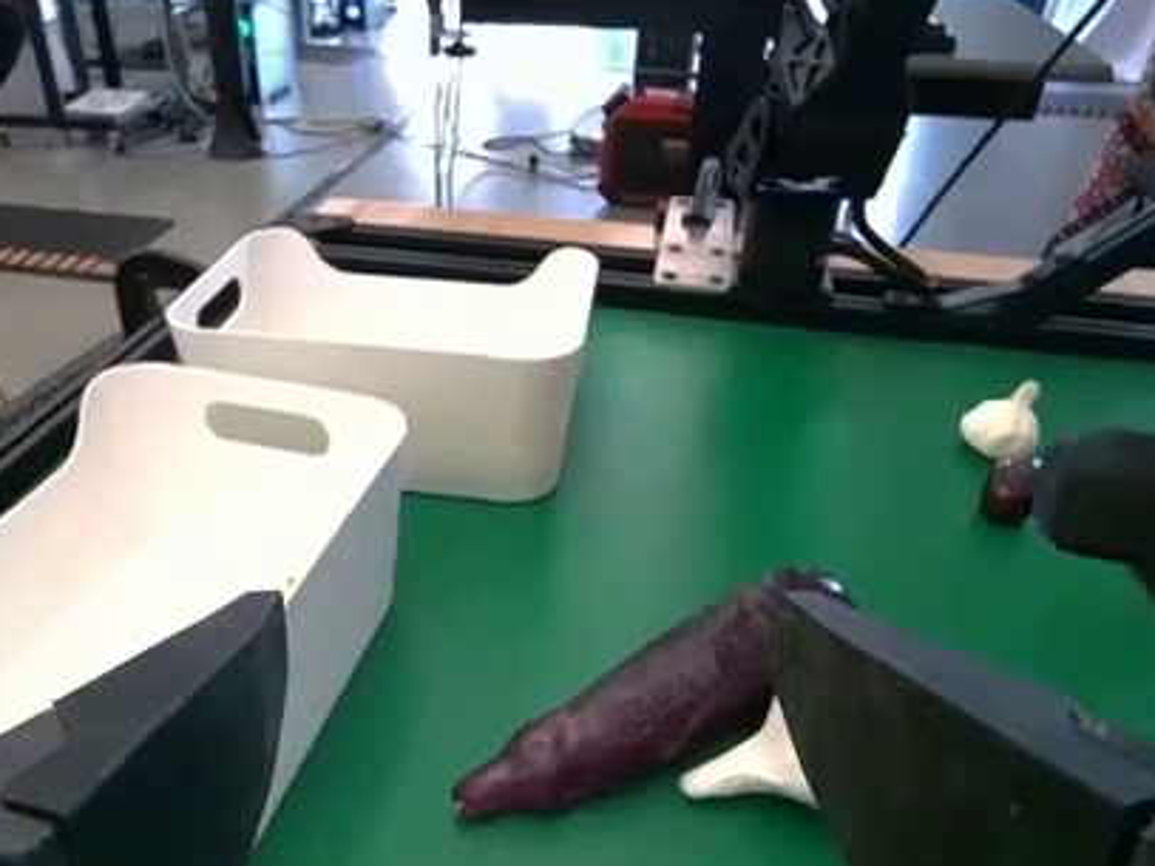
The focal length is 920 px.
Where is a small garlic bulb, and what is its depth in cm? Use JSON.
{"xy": [1000, 433], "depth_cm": 45.8}
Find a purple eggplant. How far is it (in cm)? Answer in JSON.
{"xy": [685, 694], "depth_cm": 30.7}
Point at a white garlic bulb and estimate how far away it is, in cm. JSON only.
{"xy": [756, 768], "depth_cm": 29.1}
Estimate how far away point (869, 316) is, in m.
0.59
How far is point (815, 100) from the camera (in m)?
0.51
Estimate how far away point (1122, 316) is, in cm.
58.0
